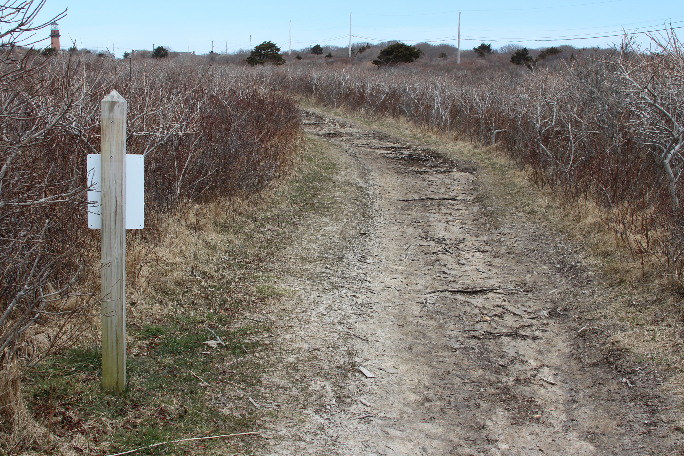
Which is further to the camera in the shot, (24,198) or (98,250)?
(98,250)

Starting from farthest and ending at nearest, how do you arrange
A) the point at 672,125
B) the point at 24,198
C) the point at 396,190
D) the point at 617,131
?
the point at 396,190 > the point at 617,131 > the point at 672,125 > the point at 24,198

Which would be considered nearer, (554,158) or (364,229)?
(364,229)

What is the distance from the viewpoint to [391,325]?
454 cm

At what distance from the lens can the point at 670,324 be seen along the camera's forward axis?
4.06 metres

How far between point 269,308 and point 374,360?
1214 millimetres

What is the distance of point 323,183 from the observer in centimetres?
954

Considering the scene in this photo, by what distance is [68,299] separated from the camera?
3.79 meters

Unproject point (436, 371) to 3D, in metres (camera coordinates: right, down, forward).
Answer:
(0.73, 1.10, 3.83)

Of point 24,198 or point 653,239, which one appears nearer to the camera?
point 24,198

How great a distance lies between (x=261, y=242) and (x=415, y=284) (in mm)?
2075

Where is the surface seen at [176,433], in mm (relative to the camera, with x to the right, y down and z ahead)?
(-944, 1172, 2828)

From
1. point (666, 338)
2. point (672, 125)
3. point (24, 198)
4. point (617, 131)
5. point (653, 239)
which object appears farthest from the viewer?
point (617, 131)

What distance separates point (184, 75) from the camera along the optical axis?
13.2m

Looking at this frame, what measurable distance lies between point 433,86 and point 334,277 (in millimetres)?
14223

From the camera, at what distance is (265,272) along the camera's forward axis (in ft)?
17.9

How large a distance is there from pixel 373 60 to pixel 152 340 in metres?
44.2

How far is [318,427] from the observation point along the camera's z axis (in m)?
3.09

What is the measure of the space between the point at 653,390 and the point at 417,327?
1.84 meters

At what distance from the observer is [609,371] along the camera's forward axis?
3.76 meters

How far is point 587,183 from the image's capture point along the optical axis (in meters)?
6.97

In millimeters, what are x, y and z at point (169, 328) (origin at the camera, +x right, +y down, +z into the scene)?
(-1398, 817, 4016)

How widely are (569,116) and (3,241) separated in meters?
9.06
